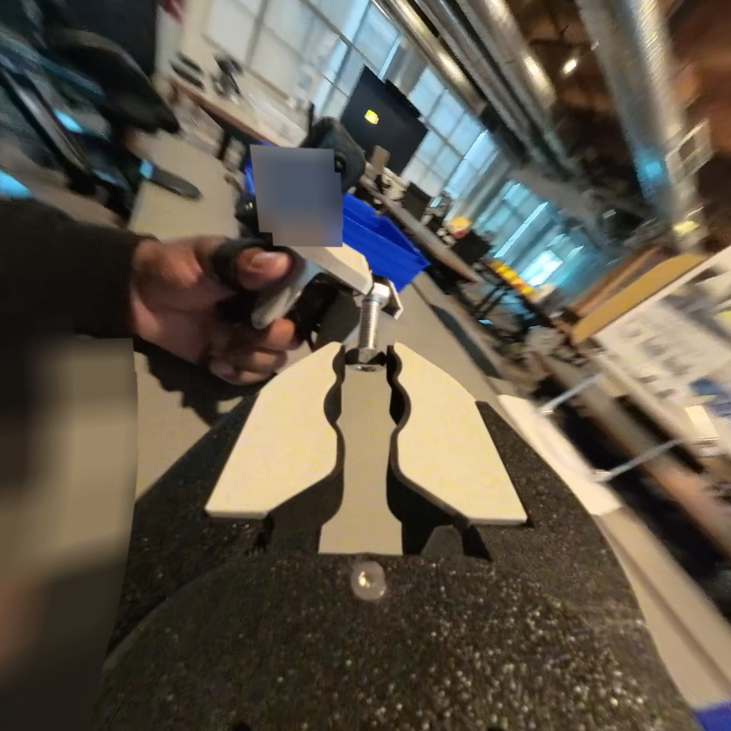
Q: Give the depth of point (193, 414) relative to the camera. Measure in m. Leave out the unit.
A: 0.206
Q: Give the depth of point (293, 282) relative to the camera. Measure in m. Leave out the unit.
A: 0.147
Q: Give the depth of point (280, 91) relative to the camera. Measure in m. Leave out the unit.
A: 4.835
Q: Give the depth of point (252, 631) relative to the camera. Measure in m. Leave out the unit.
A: 0.043
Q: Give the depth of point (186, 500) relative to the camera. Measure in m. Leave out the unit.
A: 0.064
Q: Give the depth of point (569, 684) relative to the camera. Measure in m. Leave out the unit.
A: 0.039
